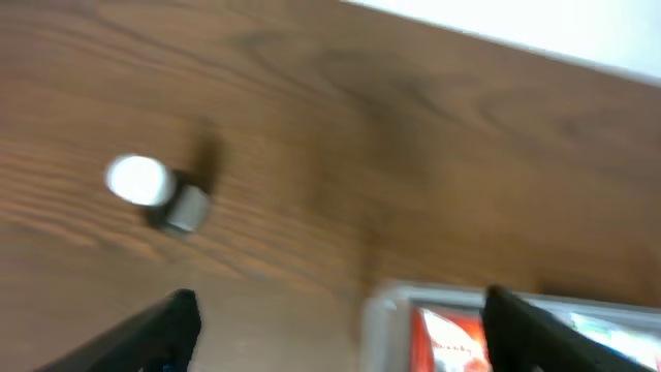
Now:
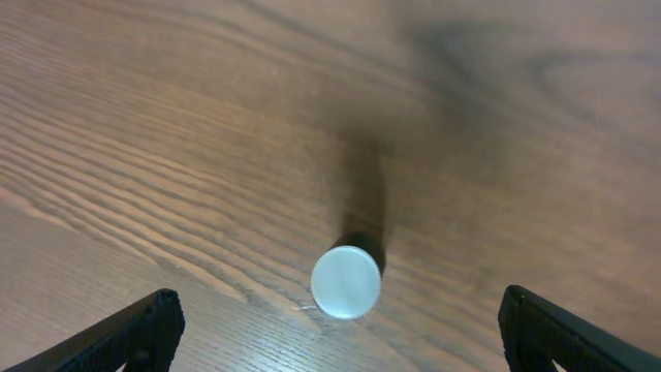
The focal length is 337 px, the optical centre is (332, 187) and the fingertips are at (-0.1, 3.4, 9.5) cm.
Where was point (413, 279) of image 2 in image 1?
[233, 211]
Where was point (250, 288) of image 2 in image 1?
[103, 235]
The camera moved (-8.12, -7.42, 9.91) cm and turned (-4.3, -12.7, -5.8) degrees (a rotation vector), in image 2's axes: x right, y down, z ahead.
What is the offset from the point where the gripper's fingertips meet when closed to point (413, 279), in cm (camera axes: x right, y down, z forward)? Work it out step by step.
Match in image 1: (233, 211)
Lens distortion: small
With the camera's turn undone = (233, 211) rotated by (4.3, 12.7, 5.8) degrees = (310, 179)
Disparity in x = 310 - 413 = -103 px
Pixels from centre = 310 - 332 = -22 px
Depth = (focal length × move right - pixels from centre × move ahead) / disparity = (337 × (-8.12) - (-22) × 9.91) / (-103) = (-2736.44 - (-218.02)) / (-103) = -2518.42 / (-103) = 24.5 cm
Right of the camera = (x - centre x) × depth / focal length = (413 - 332) × 24.5 / 337 = 5.9 cm
Down from the camera = (y - centre y) × depth / focal length = (279 - 187) × 24.5 / 337 = 6.7 cm
Offset = (right, down, depth) - fingertips = (5.9, 6.7, 24.5) - (-0.1, 3.4, 9.5) = (6.0, 3.3, 15.0) cm
Between the fingers? no
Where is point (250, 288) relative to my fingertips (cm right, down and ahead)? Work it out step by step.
Match in image 1: (103, 235)
Lens distortion: small
With the camera's turn undone = (103, 235) rotated by (4.3, 12.7, 5.8) degrees = (198, 188)
Disparity in y = 188 - 288 = -100 px
Pixels from centre = 188 - 187 = 1 px
Depth = (focal length × move down - pixels from centre × move ahead) / disparity = (337 × (-7.42) - 1 × 9.91) / (-100) = (-2500.54 - 9.91) / (-100) = -2510.45 / (-100) = 25.1 cm
Right of the camera = (x - centre x) × depth / focal length = (250 - 332) × 25.1 / 337 = -6.1 cm
Down from the camera = (y - centre y) × depth / focal length = (288 - 187) × 25.1 / 337 = 7.5 cm
Offset = (right, down, depth) - fingertips = (-6.1, 7.5, 25.1) - (-0.1, 3.4, 9.5) = (-6.0, 4.1, 15.6) cm
Between the fingers? no
